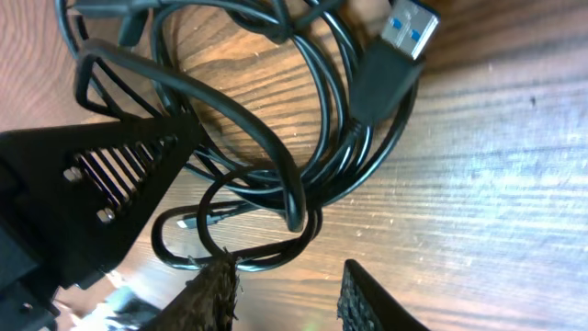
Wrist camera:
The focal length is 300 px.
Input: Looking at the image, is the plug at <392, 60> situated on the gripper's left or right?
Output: right
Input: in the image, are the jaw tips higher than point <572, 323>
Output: yes
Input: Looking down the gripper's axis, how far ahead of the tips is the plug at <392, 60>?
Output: 1.9 centimetres
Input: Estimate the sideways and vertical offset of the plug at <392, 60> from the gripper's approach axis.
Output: right: 2.9 centimetres and up: 6.3 centimetres
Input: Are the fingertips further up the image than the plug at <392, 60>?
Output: no
